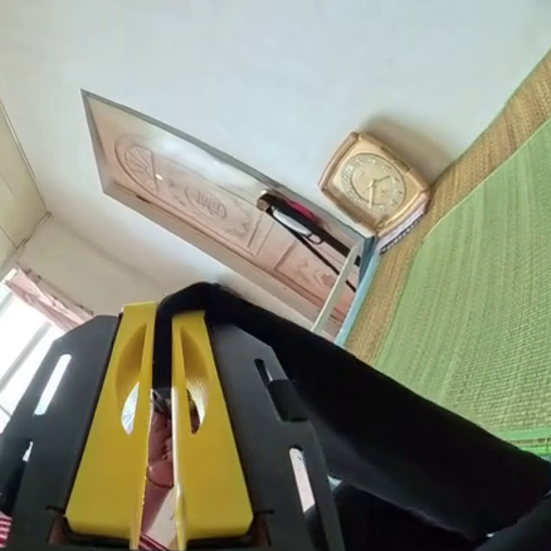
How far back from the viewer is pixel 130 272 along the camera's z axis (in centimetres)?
349.4

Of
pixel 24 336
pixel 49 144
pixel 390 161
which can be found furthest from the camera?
pixel 24 336

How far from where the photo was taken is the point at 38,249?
10.658 ft

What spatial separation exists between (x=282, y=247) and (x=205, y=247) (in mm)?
690

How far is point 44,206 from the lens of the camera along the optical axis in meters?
3.295

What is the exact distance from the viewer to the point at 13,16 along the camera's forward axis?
1332 mm

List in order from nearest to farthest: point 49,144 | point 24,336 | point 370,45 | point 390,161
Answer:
point 370,45
point 390,161
point 49,144
point 24,336

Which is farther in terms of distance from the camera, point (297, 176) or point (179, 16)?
point (297, 176)

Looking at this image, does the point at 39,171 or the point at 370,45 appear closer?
the point at 370,45

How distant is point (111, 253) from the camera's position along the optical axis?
3509 mm

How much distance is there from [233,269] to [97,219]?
1502 millimetres

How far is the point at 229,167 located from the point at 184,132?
1.022ft

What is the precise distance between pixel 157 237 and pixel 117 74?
1465 millimetres

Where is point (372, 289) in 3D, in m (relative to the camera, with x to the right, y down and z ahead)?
(0.395, 0.051, 1.428)

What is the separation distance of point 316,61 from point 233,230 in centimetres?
141.0

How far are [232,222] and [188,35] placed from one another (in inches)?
49.26

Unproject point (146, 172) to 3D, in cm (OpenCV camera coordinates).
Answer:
(-86.1, -73.6, 229.0)

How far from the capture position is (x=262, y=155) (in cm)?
171.0

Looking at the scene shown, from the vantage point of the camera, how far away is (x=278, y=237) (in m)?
2.218

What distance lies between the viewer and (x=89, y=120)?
1962mm

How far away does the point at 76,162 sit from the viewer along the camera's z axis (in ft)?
7.928

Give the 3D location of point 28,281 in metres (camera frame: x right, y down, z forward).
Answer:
(-2.564, 0.008, 3.051)
